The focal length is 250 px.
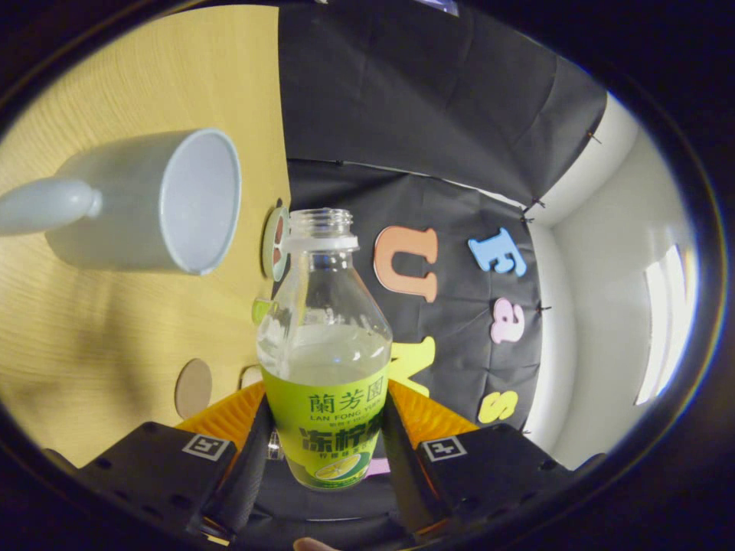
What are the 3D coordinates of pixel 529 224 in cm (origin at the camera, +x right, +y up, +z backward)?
(107.3, 37.7, -131.6)

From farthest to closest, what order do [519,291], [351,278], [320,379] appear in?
[519,291] > [351,278] > [320,379]

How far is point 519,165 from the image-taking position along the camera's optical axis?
970 mm

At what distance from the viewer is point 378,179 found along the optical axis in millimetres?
1004

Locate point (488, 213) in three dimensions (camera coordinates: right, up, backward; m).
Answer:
(0.667, 0.377, -1.180)

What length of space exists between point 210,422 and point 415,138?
1.100 meters

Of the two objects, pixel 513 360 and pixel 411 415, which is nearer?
pixel 411 415

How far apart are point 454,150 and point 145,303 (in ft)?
3.855

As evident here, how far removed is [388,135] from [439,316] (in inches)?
33.19

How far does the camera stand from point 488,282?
105.2cm

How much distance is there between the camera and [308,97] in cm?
63.1

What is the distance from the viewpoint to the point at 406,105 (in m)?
0.707

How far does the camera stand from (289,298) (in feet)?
0.329

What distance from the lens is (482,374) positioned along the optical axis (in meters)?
0.918

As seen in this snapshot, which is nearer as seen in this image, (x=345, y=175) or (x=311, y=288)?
(x=311, y=288)

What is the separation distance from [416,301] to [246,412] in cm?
86.3

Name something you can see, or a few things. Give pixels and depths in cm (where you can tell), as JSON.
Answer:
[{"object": "green wrap label", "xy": [330, 439], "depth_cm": 9.3}, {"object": "bottle", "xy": [325, 360], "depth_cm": 9.0}, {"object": "cup", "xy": [140, 202]}]

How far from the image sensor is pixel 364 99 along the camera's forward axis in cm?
67.2
